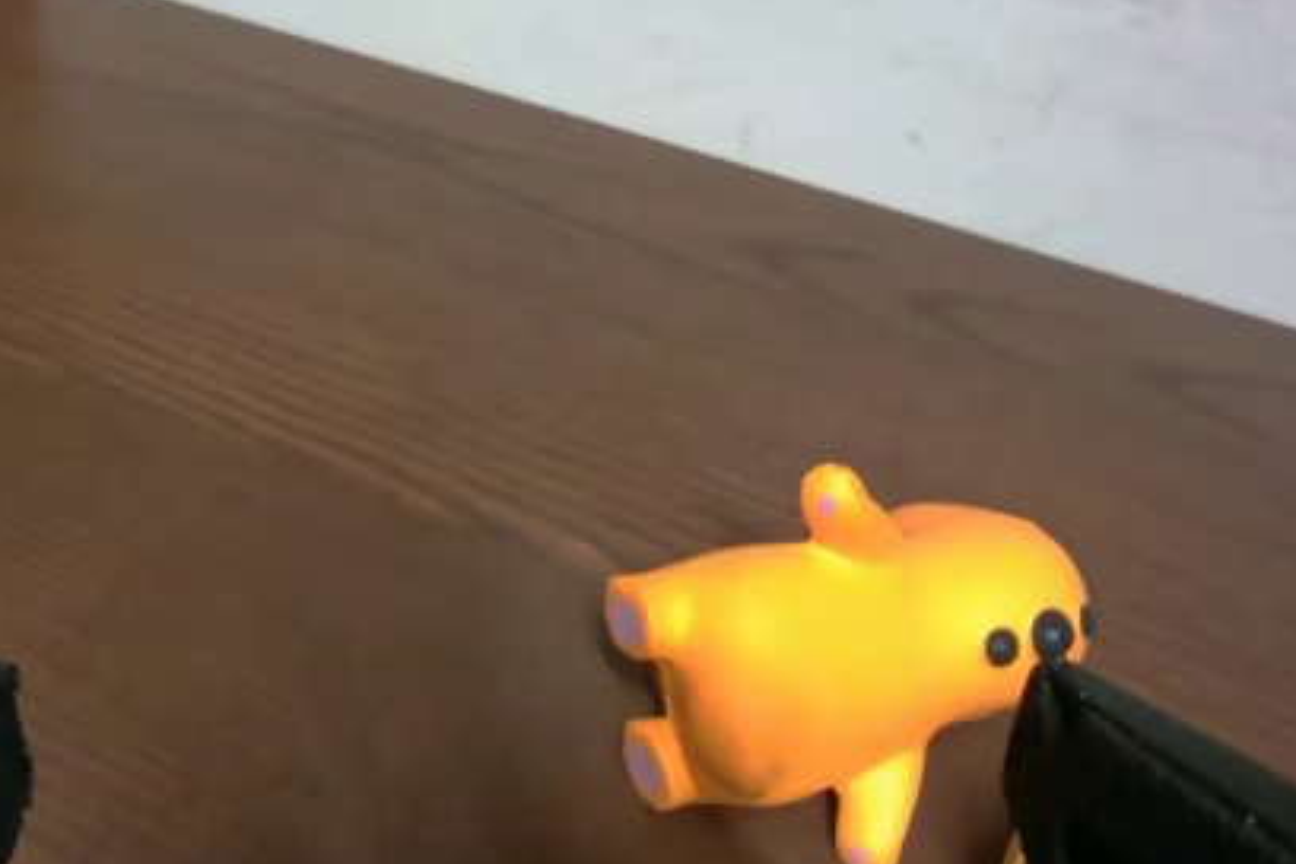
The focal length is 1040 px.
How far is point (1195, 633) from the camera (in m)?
0.356
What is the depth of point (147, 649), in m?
0.285
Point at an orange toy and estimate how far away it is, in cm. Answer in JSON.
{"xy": [846, 640], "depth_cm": 24.5}
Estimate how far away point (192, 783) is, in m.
0.256
